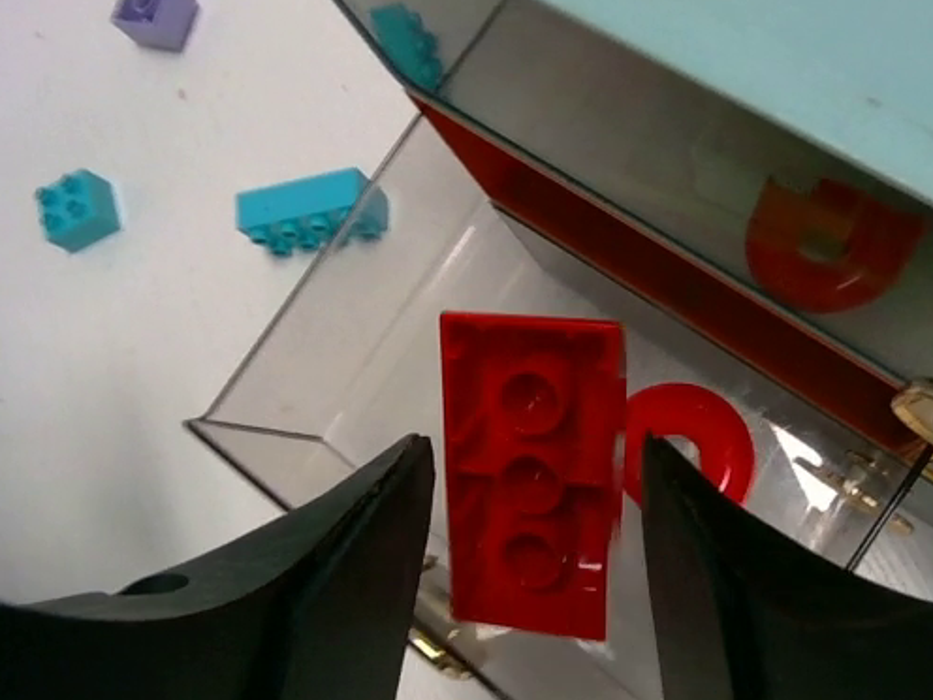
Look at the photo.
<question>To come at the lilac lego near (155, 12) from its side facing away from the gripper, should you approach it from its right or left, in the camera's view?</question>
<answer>left</answer>
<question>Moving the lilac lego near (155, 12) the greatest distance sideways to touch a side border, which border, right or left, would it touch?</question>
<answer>right</answer>
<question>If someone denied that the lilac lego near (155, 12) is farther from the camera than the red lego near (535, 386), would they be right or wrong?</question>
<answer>wrong</answer>
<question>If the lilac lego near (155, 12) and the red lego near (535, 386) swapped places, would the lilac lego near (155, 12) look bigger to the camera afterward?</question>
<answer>yes</answer>
